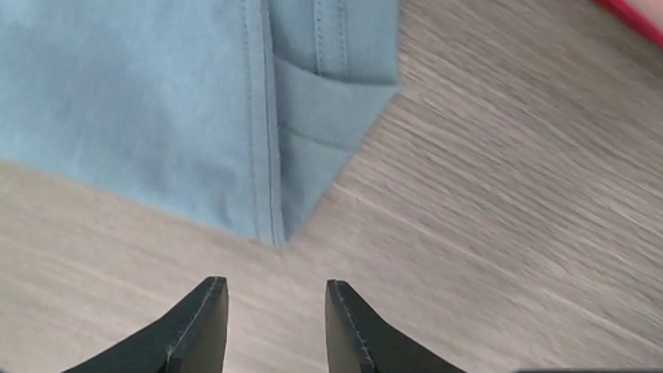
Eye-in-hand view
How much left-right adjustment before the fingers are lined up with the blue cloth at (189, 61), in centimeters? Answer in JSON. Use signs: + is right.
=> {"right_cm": -3}
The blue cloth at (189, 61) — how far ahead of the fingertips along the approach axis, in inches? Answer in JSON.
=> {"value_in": 3}
